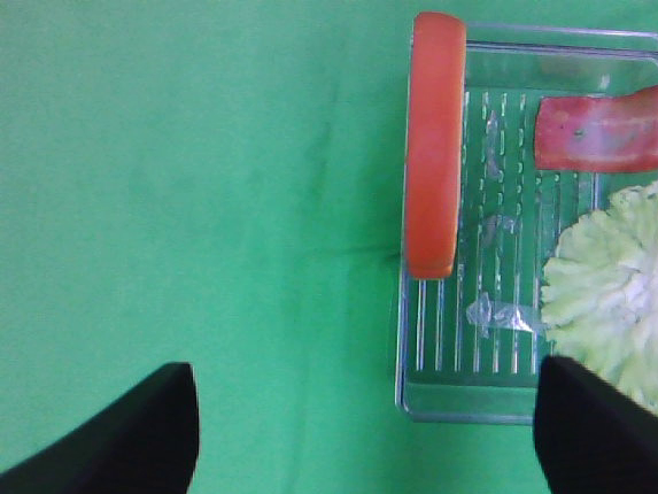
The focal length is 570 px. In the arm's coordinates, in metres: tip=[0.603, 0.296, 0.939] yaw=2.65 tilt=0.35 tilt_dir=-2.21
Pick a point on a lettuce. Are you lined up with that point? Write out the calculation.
Lettuce: at (639, 287)
Spot straight below the gripper: (338, 300)
Gap right in the image ≈ 0.155 m
Gap up in the image ≈ 0.014 m
Image right, in the arm's axes = (cos(yaw), sin(yaw)) = (cos(2.65), sin(2.65)) = (-0.882, 0.472)
Image up, in the arm's axes = (-sin(yaw), cos(yaw)) = (-0.472, -0.882)
Move = gap right × image right + gap up × image up = 0.155 × (-0.882, 0.472) + 0.014 × (-0.472, -0.882) = (-0.143, 0.061) m
New position = tip + move = (0.603, 0.296) + (-0.143, 0.061) = (0.460, 0.357) m
Distance to move = √((-0.143)² + 0.061²) = 0.155 m
Lined up (within 0.02 m)? 0.155 ≥ 0.02, so no
